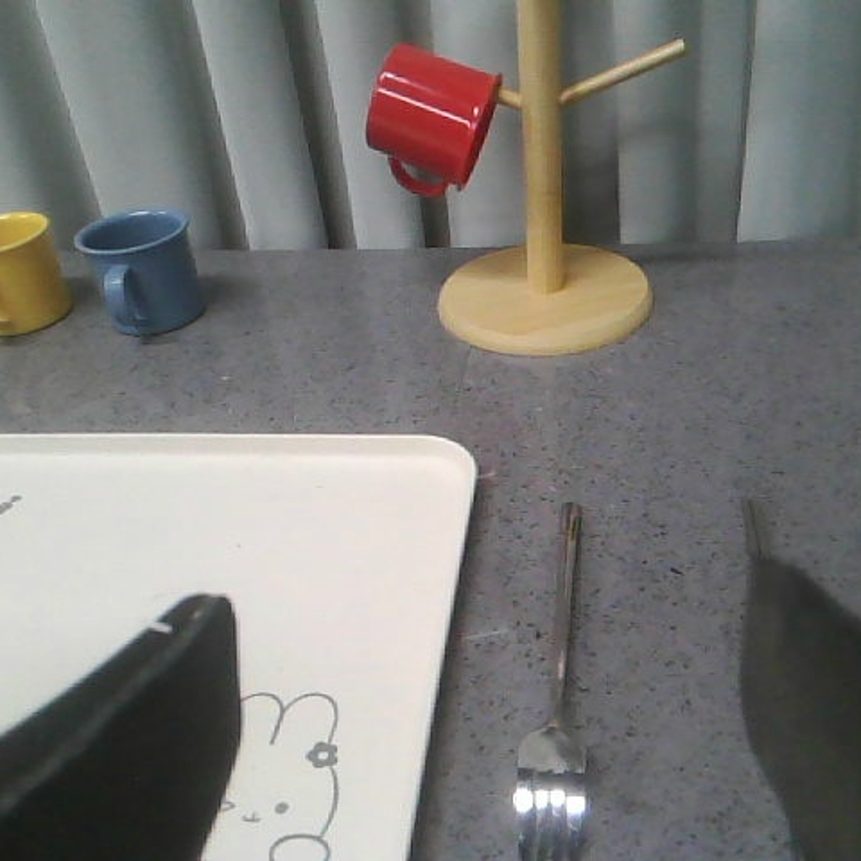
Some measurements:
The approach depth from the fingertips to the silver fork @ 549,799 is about 6 in.
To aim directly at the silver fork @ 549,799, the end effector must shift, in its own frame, down.
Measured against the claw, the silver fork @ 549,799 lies right.
